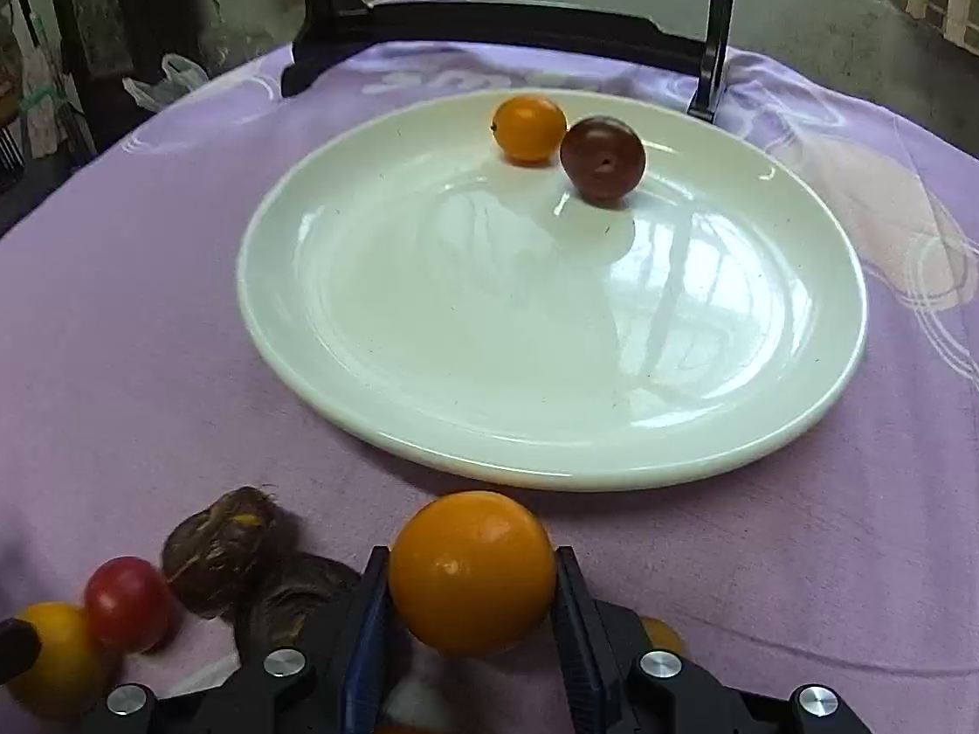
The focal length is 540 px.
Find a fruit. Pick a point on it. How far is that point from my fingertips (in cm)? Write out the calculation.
Where the fingertips would meet: pixel (478, 575), depth ≈ 12.9 cm
Fruit: pixel (473, 558), depth ≈ 10.1 cm
Forward = object depth − fingertip depth = 10.1 − 12.9 = -2.8 cm
Right of the fingertips ≈ -0.1 cm
Down from the fingertips ≈ -1.1 cm
Straight-line distance = √(forward² + right² + down²) = √((-2.8)² + (-0.1)² + (-1.1)²) = 3.0 cm
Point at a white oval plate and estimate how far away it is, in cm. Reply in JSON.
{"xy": [479, 321], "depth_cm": 20.0}
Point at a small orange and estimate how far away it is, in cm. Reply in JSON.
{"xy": [527, 125], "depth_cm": 23.9}
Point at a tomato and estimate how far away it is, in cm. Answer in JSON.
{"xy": [124, 594], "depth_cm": 12.6}
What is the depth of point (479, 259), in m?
0.221
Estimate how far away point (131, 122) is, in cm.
119.0
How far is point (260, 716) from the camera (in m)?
0.064
